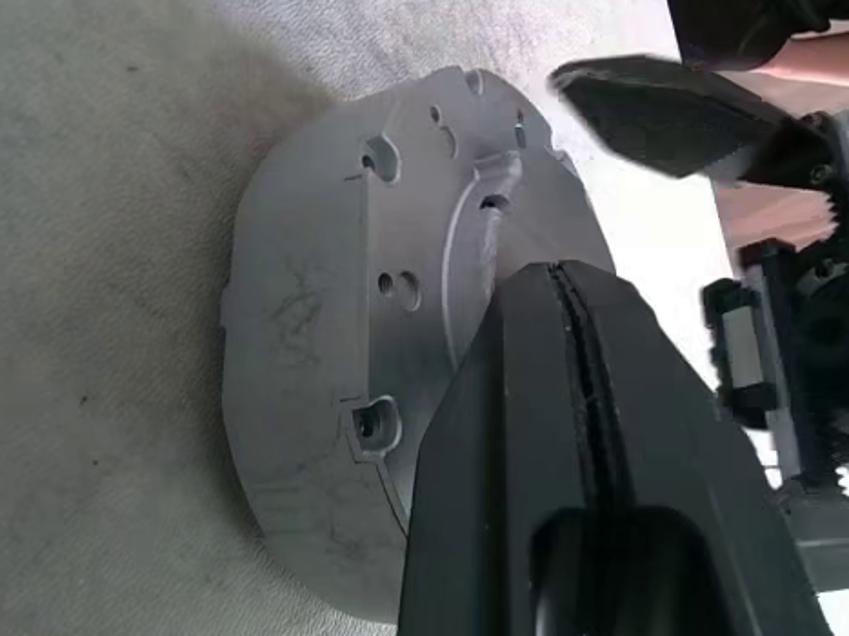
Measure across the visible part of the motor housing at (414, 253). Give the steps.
True size ≈ 8.8 cm
Opposite edges: (252, 514), (515, 91)
Size in pixels = √((515 - 252)² + (514 - 91)²) = 498 px
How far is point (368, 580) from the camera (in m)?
0.095
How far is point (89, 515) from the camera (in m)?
0.087
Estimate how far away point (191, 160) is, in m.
0.111
